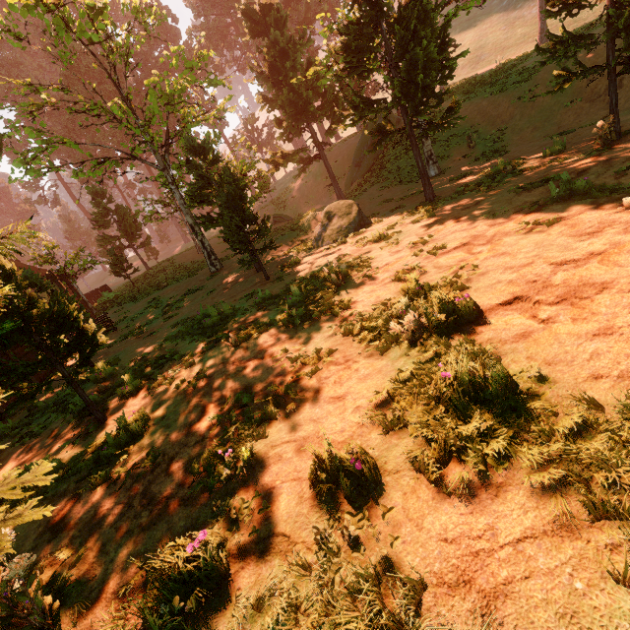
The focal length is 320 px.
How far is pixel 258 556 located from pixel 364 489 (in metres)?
1.09

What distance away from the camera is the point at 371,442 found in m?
3.34

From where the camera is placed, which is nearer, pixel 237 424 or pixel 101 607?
pixel 101 607

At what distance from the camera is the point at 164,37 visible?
140 ft

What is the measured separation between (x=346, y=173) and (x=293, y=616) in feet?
102

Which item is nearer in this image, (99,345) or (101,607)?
(101,607)

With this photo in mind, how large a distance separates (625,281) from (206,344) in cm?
819

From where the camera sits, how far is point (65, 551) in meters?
3.68

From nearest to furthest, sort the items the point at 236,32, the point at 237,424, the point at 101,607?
the point at 101,607, the point at 237,424, the point at 236,32

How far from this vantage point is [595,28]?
55.6 ft

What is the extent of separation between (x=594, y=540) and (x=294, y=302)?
6.84 m

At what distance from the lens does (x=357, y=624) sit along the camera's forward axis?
79.0 inches

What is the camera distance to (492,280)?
5215mm

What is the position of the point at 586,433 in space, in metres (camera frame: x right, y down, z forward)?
(2.13, 0.93, 2.48)

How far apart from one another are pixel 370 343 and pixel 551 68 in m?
21.2

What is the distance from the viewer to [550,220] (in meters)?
6.12

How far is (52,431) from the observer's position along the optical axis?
7129mm

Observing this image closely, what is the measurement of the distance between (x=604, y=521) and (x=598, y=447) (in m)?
0.53

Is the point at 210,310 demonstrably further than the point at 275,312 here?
Yes

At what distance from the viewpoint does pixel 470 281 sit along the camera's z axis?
552 centimetres

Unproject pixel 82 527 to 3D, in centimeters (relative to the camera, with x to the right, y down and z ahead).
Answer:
(-296, 269, 400)

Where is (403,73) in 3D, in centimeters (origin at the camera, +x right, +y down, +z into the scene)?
(273, -749, 977)

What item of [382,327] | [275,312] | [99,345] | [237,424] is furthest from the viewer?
[275,312]
